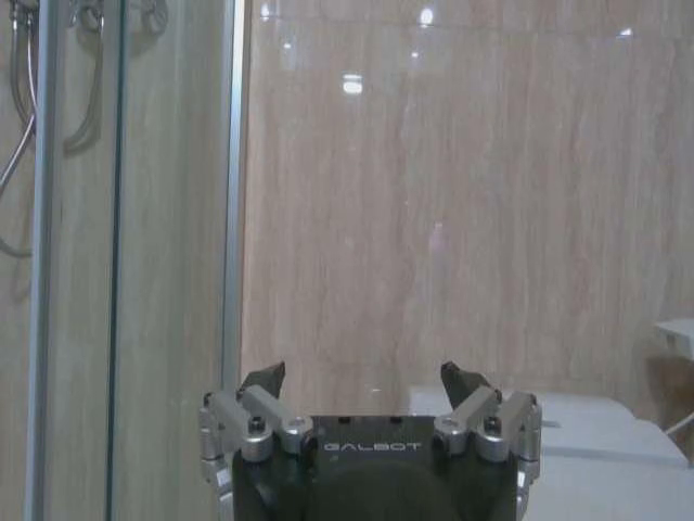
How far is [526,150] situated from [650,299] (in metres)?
0.364

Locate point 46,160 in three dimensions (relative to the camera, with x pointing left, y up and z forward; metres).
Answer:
(0.314, 0.082, 0.361)

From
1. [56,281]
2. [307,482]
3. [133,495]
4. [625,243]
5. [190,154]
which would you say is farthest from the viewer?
[625,243]

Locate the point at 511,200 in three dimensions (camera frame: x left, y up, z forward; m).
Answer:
(-0.358, 0.108, 0.767)

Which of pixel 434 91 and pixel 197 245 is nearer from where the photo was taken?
pixel 197 245

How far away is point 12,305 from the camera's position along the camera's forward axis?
79.4 cm

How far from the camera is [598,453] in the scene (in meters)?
0.492

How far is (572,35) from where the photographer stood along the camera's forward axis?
2.571ft

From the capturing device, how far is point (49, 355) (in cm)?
38.0

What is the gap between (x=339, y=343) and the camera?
787mm

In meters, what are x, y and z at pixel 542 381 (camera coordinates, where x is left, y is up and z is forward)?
(-0.428, -0.192, 0.765)

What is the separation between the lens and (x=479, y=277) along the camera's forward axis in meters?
0.771

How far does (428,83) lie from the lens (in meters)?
0.789

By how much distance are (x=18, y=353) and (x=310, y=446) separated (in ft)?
3.370

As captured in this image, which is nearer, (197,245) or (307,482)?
(307,482)

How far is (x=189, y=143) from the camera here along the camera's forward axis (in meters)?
0.639

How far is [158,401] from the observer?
1.859ft

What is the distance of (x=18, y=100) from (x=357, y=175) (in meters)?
0.771

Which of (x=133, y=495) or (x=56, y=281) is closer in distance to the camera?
(x=56, y=281)

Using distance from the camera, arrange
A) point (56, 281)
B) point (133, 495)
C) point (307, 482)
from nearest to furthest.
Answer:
point (307, 482)
point (56, 281)
point (133, 495)

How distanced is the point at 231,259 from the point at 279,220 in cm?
12.5

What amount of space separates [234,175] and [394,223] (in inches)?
14.22

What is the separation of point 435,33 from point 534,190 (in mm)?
349
